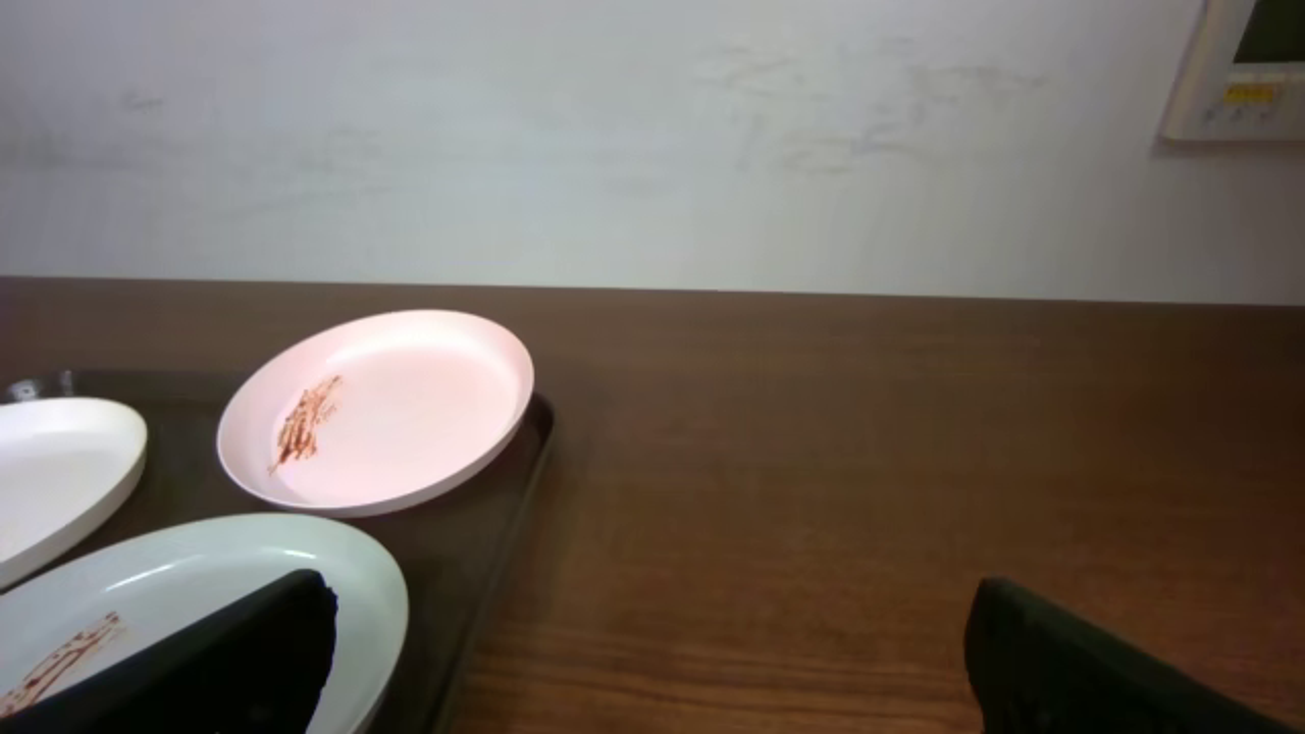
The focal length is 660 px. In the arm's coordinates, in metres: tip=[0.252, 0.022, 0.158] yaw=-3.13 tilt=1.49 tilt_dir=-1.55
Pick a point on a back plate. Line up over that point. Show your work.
Back plate: pixel (390, 410)
Going straight down, the gripper lands: below the image
Error right in the image ≈ -0.173 m
Error up in the image ≈ 0.291 m
Image right, in the arm's axes = (cos(yaw), sin(yaw)) = (cos(-3.13), sin(-3.13)) = (-1.000, -0.012)
Image up, in the arm's axes = (-sin(yaw), cos(yaw)) = (0.012, -1.000)
Move = error right × image right + error up × image up = -0.173 × (-1.000, -0.012) + 0.291 × (0.012, -1.000) = (0.176, -0.289) m
Goal = tip + move = (0.252, 0.022) + (0.176, -0.289) = (0.428, -0.267) m
Length of the move = √(0.176² + (-0.289)²) = 0.338 m
Lined up to begin with (within 0.02 m)? 0.338 ≥ 0.02, so no
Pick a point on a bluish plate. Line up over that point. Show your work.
Bluish plate: pixel (166, 600)
Going straight down, the gripper lands: below the image
Error right in the image ≈ -0.224 m
Error up in the image ≈ 0.141 m
Image right, in the arm's axes = (cos(yaw), sin(yaw)) = (cos(-3.13), sin(-3.13)) = (-1.000, -0.012)
Image up, in the arm's axes = (-sin(yaw), cos(yaw)) = (0.012, -1.000)
Move = error right × image right + error up × image up = -0.224 × (-1.000, -0.012) + 0.141 × (0.012, -1.000) = (0.226, -0.138) m
Goal = tip + move = (0.252, 0.022) + (0.226, -0.138) = (0.478, -0.116) m
Length of the move = √(0.226² + (-0.138)²) = 0.265 m
Lined up to begin with (within 0.02 m)? 0.265 ≥ 0.02, so no
